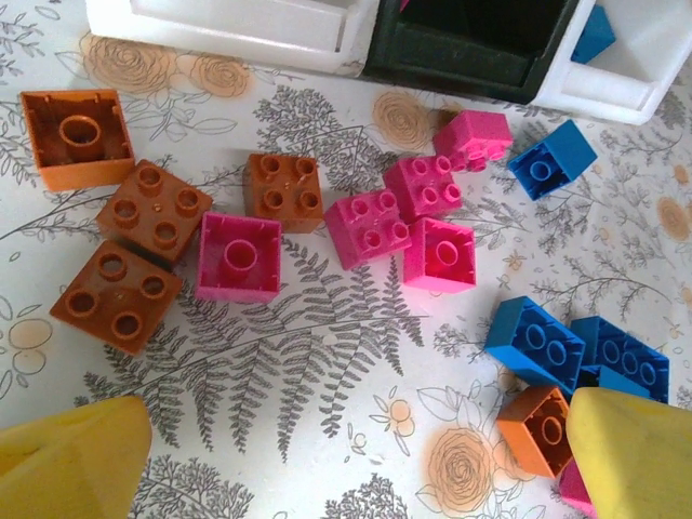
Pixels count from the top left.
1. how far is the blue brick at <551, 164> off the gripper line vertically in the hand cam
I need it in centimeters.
1.1 cm up
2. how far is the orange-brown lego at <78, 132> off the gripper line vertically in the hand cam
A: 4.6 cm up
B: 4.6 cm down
A
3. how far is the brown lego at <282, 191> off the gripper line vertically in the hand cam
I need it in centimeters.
1.8 cm up
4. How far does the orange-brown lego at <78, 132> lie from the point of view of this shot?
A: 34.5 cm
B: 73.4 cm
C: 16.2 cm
C
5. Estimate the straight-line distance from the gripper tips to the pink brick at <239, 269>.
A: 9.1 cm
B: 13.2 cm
A
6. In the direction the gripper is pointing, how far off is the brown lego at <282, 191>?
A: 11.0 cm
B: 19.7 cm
A
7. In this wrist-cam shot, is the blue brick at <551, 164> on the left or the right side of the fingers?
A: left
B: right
B
